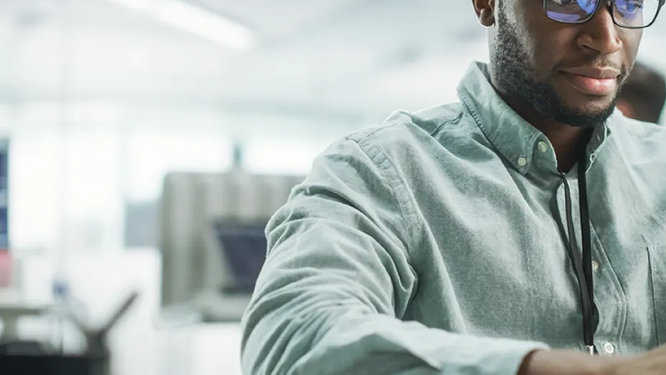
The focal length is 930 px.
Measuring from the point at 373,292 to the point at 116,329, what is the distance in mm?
464

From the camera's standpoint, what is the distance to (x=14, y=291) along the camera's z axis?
3034mm

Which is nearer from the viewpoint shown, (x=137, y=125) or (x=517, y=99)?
(x=517, y=99)

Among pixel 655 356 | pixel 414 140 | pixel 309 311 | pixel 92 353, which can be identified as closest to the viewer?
pixel 92 353

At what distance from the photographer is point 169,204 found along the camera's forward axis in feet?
10.2

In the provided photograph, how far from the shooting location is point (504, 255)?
3.80ft

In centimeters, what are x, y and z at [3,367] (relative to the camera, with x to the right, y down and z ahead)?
(-20, 11, 59)

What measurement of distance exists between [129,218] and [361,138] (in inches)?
131

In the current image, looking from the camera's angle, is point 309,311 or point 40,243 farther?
point 40,243

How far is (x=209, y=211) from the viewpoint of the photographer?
123 inches

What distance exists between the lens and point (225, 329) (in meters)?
3.11

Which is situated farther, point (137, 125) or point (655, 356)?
point (137, 125)

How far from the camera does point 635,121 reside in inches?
55.4

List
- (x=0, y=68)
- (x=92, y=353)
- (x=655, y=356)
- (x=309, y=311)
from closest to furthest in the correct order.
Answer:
1. (x=92, y=353)
2. (x=655, y=356)
3. (x=309, y=311)
4. (x=0, y=68)

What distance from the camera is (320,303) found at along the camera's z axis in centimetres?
92

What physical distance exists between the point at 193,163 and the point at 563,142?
131 inches

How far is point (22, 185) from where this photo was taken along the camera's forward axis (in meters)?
4.28

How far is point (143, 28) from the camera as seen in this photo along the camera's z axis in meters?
4.40

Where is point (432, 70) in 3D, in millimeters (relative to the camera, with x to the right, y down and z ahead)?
(504, -587, 4670)

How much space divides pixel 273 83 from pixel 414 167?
11.3 feet

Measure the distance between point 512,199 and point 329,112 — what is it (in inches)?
135

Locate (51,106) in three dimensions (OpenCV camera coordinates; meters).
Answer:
(-1.26, -0.36, 4.27)

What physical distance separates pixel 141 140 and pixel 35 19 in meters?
0.71
